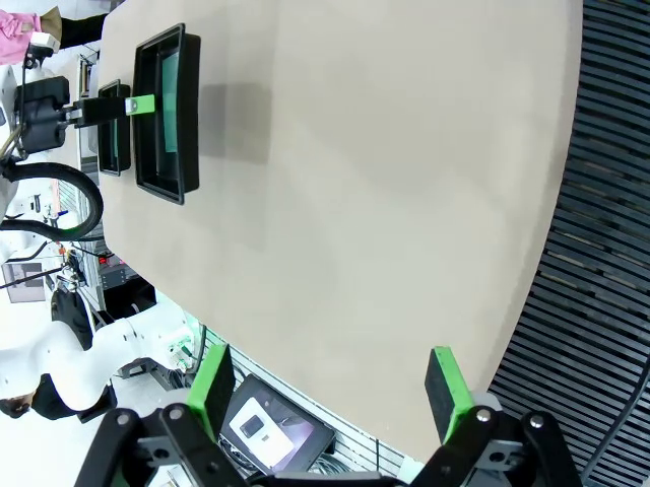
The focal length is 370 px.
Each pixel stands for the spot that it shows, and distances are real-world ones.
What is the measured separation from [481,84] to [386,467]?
24.06 inches

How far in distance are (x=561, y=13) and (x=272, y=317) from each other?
428 millimetres

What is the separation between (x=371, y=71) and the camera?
27.8cm

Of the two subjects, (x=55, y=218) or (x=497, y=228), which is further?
(x=55, y=218)

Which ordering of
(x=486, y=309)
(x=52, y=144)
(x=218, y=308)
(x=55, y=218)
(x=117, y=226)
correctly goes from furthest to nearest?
(x=55, y=218) → (x=117, y=226) → (x=218, y=308) → (x=52, y=144) → (x=486, y=309)

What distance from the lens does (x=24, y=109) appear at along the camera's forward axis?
0.289 meters

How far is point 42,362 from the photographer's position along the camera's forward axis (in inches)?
24.63

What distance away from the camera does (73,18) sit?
2152mm

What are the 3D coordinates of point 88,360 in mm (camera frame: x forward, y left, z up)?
(686, 542, -246)

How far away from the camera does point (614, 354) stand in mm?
185

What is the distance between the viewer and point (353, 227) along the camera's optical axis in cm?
33.1

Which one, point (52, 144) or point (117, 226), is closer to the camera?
point (52, 144)

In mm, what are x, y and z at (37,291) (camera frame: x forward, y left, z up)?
(2306, 2362, -313)

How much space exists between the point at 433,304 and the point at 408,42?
8.61 inches

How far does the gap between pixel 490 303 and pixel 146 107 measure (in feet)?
1.419

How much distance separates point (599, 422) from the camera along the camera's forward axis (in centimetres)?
19.5

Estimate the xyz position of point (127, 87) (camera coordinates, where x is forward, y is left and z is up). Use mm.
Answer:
(562, 371, 312)

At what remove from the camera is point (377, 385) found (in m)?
0.358

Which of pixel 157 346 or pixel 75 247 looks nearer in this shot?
pixel 157 346

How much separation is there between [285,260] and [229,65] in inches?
9.65

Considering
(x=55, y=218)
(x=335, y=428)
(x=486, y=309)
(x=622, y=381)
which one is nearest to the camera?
(x=622, y=381)

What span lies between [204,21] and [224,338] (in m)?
0.459

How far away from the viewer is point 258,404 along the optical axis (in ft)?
2.332
